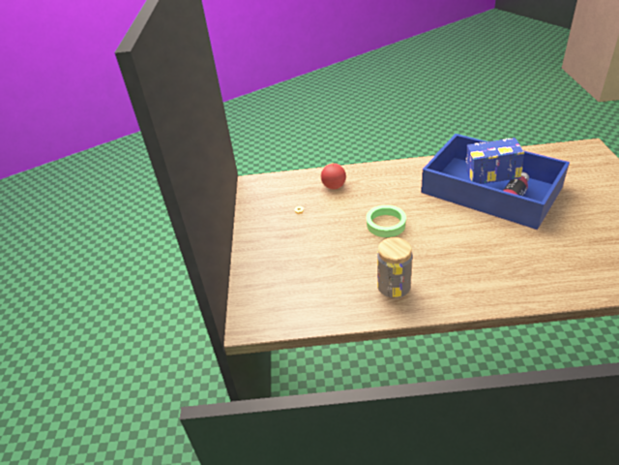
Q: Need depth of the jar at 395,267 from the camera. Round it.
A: 1.0 metres
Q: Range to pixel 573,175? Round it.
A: 1.4 metres
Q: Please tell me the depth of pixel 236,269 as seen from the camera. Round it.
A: 1.2 metres
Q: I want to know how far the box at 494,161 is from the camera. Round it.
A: 1.2 metres
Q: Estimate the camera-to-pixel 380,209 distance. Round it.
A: 1.3 metres
